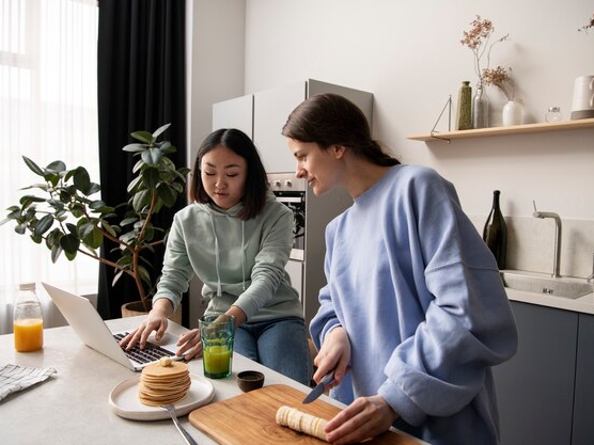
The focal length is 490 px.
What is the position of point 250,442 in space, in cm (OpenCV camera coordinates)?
(-8, 38, 85)

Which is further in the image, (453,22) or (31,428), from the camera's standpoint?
(453,22)

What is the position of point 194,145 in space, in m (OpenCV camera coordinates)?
(-0.83, -0.63, 4.01)

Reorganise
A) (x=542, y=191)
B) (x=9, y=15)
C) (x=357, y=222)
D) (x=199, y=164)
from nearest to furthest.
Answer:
(x=357, y=222)
(x=199, y=164)
(x=542, y=191)
(x=9, y=15)

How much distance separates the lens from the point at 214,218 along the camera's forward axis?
1.91 metres

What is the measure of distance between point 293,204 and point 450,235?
7.12 feet

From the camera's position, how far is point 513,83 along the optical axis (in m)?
2.53

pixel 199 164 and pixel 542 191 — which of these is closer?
pixel 199 164

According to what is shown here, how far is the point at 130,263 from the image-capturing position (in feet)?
10.7

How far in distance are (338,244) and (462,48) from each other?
199cm

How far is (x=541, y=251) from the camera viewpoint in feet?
8.05

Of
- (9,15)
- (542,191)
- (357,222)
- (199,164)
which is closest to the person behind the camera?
(357,222)

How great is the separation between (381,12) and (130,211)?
2132 millimetres

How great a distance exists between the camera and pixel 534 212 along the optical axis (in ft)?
7.71

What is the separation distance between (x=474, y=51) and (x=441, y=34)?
0.26 meters

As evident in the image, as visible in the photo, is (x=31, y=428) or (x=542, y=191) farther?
(x=542, y=191)

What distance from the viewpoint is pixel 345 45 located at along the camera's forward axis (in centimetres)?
344

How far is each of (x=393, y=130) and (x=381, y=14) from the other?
0.78 meters

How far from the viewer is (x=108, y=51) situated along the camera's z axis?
11.8 feet

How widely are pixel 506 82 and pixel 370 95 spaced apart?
92cm

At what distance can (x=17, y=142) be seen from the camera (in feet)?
10.6

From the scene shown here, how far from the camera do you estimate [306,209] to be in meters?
2.98

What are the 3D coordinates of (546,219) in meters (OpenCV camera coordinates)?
(1.25, -0.02, 2.43)
